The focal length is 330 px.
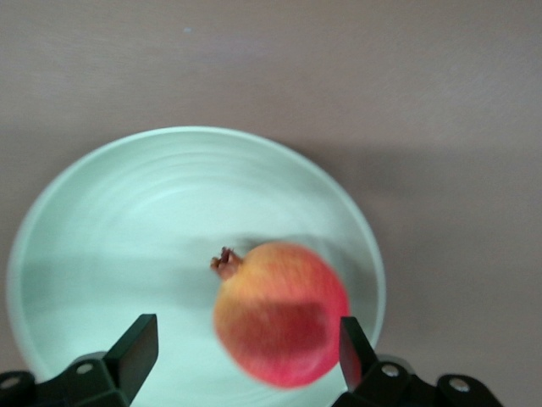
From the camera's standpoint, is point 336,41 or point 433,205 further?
point 433,205

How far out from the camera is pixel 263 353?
168 mm

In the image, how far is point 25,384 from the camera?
9.9cm

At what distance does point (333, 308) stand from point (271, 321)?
0.033 meters

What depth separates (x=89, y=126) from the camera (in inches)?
7.85

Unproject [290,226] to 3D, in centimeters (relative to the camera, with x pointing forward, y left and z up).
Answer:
(21.4, -1.1, -1.4)

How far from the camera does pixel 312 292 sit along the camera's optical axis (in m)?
0.171

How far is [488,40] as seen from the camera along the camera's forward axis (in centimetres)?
19.7

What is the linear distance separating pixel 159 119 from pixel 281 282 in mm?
122

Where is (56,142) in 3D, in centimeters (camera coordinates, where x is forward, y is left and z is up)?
(20.1, 13.4, 3.9)

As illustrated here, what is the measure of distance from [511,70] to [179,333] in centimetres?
27.8

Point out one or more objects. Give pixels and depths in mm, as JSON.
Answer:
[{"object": "red fruit", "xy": [279, 326], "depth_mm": 167}, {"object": "plate", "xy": [109, 220], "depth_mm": 204}]

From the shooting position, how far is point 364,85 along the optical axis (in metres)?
0.200

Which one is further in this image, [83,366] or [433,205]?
[433,205]

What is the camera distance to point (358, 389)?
9.5 cm

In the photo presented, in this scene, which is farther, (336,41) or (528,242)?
(528,242)

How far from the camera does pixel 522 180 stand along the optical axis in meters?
0.220

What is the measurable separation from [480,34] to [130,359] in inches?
9.91
